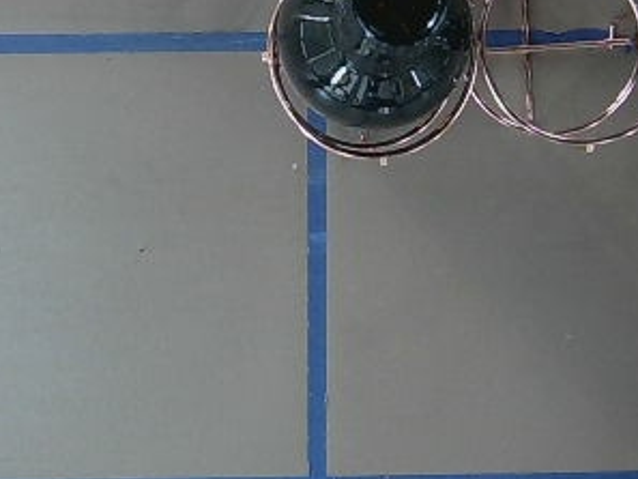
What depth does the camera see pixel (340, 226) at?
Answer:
529 mm.
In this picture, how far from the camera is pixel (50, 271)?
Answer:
533 mm.
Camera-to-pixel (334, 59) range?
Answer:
340 mm.
